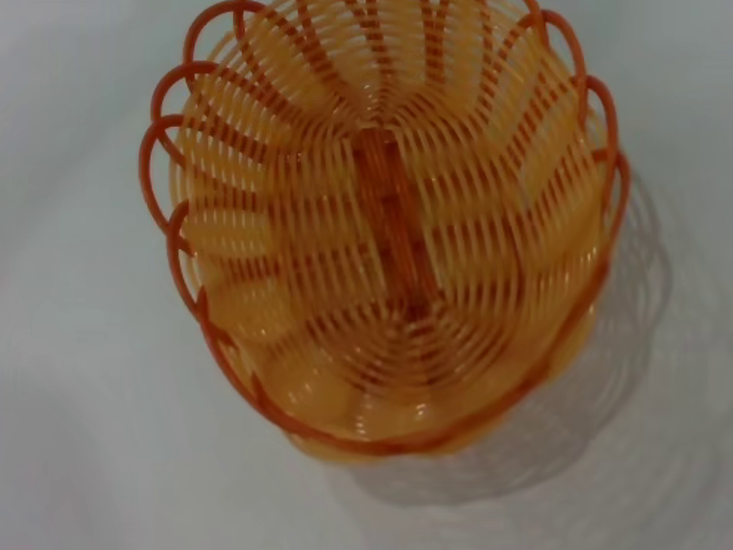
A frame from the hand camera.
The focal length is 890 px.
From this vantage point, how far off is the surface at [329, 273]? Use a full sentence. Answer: The distance from the camera to the surface at [329, 273] is 0.279 m.
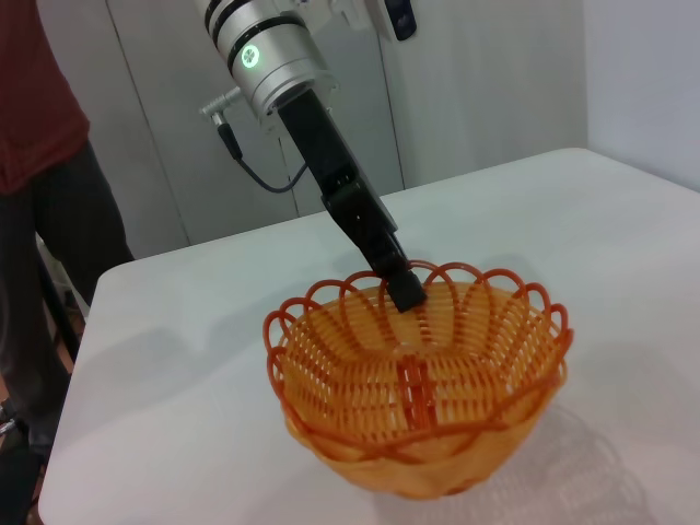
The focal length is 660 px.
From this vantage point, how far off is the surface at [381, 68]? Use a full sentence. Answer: The distance from the camera to the surface at [381, 68] is 2.089 m.
